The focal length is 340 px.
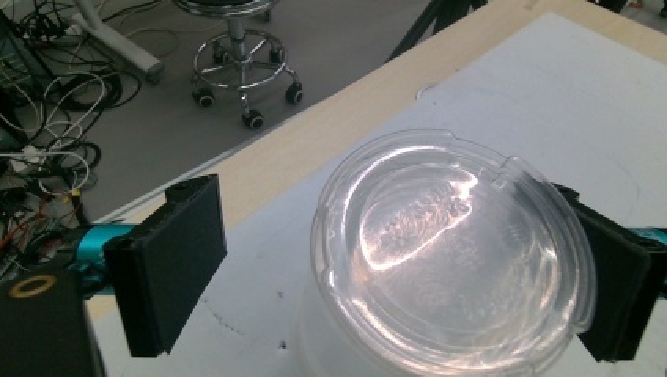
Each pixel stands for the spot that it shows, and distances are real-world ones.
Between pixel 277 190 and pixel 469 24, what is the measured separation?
1.192 ft

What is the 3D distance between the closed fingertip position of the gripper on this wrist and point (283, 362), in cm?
15.0

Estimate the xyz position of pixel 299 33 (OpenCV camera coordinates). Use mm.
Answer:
(-150, -681, 1496)

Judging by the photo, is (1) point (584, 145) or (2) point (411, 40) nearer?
(1) point (584, 145)

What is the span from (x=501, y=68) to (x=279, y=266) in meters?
0.33

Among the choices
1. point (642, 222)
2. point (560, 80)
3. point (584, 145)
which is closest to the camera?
point (642, 222)

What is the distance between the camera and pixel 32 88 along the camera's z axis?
46.35 inches

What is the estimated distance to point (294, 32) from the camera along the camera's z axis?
1.50 metres

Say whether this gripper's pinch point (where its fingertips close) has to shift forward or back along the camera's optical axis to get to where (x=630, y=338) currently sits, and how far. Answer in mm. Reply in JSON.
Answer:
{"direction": "back", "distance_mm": 42}

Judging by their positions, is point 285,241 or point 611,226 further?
point 285,241

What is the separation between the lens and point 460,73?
1.229 feet

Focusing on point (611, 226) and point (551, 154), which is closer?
point (611, 226)

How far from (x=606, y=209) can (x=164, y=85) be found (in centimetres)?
141.4

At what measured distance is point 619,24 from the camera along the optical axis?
1.556ft

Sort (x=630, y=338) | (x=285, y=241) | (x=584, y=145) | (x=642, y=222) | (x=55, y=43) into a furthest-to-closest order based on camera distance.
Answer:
(x=55, y=43)
(x=584, y=145)
(x=642, y=222)
(x=285, y=241)
(x=630, y=338)

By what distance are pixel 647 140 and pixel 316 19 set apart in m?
1.48

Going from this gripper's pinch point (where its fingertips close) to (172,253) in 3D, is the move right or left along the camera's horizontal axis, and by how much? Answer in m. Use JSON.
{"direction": "left", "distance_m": 0.046}

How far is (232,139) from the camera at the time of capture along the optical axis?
1.18 metres

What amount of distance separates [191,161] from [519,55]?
1007 mm

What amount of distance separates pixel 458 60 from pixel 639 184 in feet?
0.74

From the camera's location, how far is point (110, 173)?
108.6cm

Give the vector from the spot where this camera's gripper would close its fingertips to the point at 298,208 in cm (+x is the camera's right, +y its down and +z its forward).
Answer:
(-3.8, 0.8, 16.2)

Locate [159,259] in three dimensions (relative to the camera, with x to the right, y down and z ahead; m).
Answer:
(-0.037, 0.015, 0.072)

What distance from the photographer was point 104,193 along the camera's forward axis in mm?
1046

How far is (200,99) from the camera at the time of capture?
3.969 ft

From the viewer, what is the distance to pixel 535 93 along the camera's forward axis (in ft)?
1.19

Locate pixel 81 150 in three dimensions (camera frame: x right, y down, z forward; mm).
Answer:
(-840, -128, 1125)
